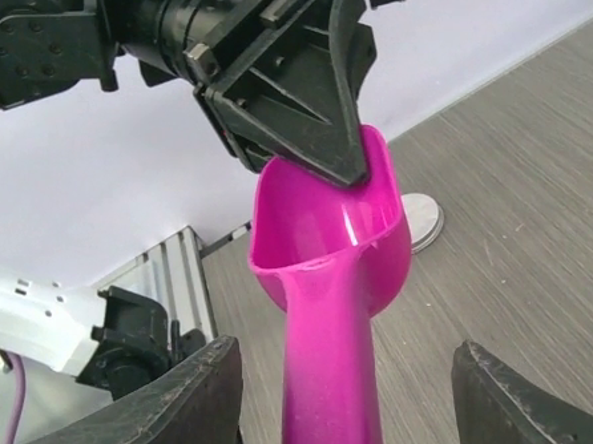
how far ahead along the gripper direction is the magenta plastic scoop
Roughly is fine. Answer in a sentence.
Along the tool axis, the magenta plastic scoop sits beyond the tool tip by 83 millimeters.

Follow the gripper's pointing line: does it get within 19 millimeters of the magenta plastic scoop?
no

